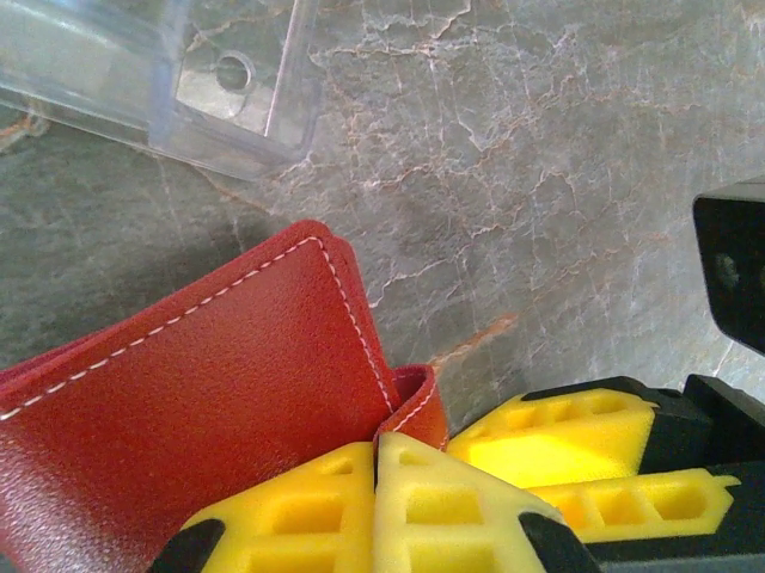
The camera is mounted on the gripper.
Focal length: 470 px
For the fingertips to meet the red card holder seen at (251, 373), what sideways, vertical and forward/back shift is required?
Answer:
Left 24 mm, up 22 mm, back 1 mm.
